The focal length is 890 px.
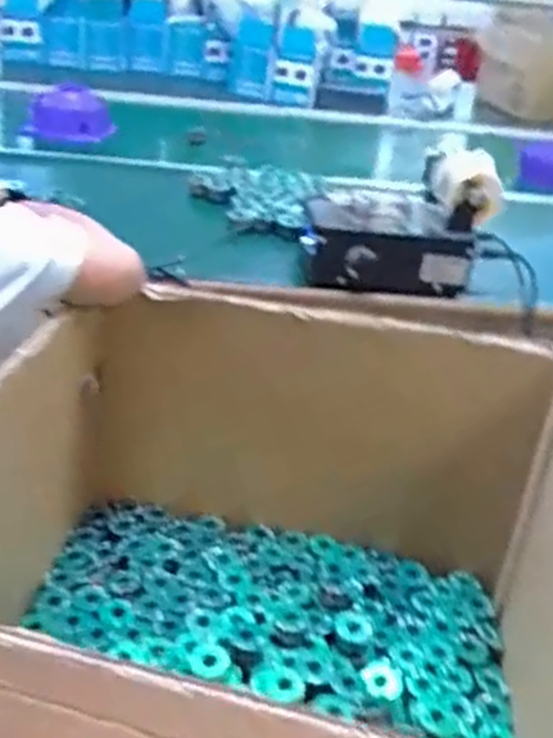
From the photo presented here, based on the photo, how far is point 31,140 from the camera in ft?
4.639

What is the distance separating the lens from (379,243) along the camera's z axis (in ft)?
3.172

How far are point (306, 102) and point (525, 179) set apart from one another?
0.507 meters

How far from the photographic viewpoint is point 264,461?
3.105 feet

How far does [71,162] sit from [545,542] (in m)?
0.821

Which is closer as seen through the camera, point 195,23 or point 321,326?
point 321,326

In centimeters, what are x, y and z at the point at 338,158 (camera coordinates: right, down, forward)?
(12.4, -42.1, 175.8)

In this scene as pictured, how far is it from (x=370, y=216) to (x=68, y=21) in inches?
45.19

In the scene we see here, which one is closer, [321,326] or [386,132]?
[321,326]

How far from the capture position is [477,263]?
103.0 cm

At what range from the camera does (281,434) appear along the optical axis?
0.931 meters

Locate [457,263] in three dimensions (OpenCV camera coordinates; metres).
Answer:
(0.202, -0.118, 0.994)

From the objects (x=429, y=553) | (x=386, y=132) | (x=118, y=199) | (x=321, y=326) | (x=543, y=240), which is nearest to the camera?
(x=321, y=326)

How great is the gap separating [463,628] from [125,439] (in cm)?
38.1

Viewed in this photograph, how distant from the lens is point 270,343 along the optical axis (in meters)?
0.870

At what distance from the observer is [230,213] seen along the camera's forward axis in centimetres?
112.5

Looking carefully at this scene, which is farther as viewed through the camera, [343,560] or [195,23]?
[195,23]

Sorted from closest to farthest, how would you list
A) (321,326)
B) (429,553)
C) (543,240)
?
(321,326) < (429,553) < (543,240)

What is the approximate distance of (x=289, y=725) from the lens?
0.450 m

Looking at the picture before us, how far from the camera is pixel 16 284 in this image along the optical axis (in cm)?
73.6

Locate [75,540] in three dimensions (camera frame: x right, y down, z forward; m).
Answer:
(-0.202, 0.171, 0.909)

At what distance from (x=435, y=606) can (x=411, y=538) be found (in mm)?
87

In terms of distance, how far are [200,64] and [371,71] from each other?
0.367m
